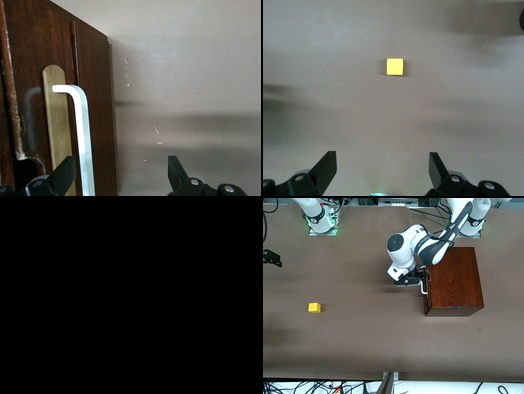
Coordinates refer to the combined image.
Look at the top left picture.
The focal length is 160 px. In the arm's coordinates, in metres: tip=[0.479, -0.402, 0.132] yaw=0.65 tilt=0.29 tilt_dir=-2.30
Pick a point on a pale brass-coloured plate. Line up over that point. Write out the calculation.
Pale brass-coloured plate: pixel (57, 123)
Spot straight below the gripper: (147, 122)
Gap right in the picture ≈ -0.063 m
Gap up in the picture ≈ 0.040 m
Picture right, in the arm's axes = (cos(yaw), sin(yaw)) = (cos(0.65), sin(0.65)) = (0.796, 0.605)
Picture up, in the arm's axes = (-sin(yaw), cos(yaw)) = (-0.605, 0.796)
Move = gap right * picture right + gap up * picture up = -0.063 * (0.796, 0.605) + 0.040 * (-0.605, 0.796) = (-0.074, -0.006) m
New position = tip + move = (0.479, -0.402) + (-0.074, -0.006) = (0.405, -0.408) m
Length of the move = sqrt((-0.074)^2 + (-0.006)^2) = 0.074 m
Already lined up (within 0.02 m)? 0.074 >= 0.02, so no
